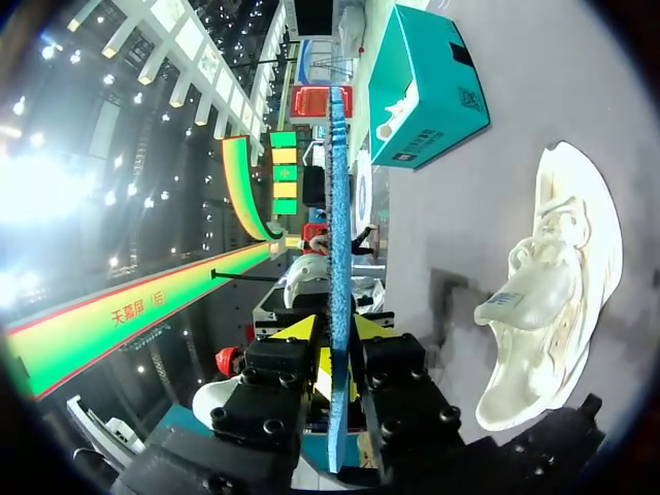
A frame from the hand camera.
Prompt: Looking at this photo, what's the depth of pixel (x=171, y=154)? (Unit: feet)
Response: 15.3

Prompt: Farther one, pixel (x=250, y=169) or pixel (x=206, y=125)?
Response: pixel (x=250, y=169)

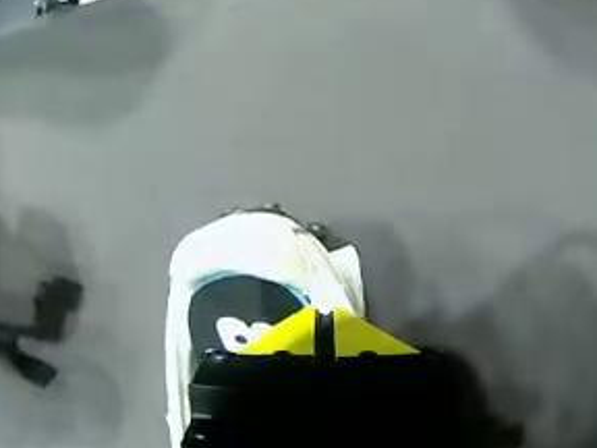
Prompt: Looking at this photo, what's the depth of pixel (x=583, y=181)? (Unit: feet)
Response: 0.8

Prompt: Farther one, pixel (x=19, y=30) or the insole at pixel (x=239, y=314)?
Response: pixel (x=19, y=30)

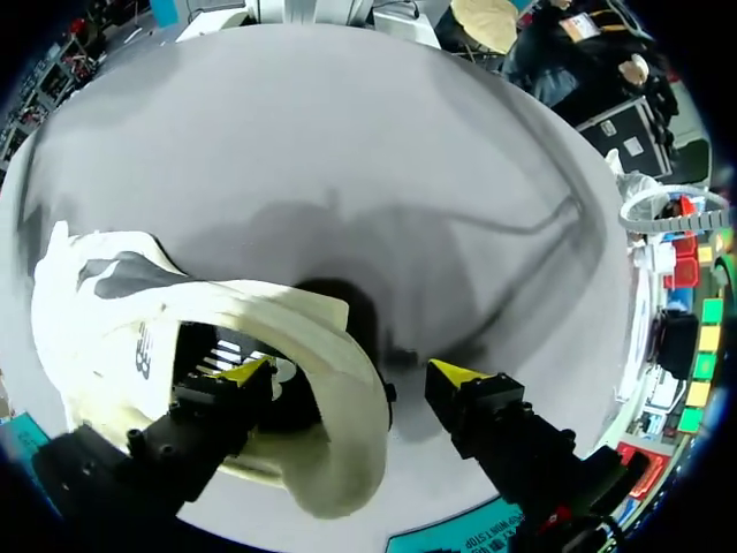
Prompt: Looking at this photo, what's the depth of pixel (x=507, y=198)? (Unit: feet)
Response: 0.7

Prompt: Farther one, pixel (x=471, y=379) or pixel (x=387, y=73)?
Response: pixel (x=387, y=73)

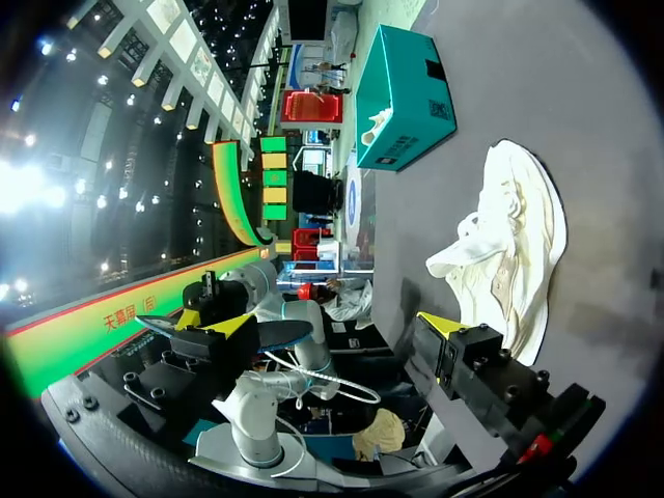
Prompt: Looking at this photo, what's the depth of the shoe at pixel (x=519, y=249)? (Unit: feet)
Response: 0.5

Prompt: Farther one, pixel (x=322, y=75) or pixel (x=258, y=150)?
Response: pixel (x=258, y=150)

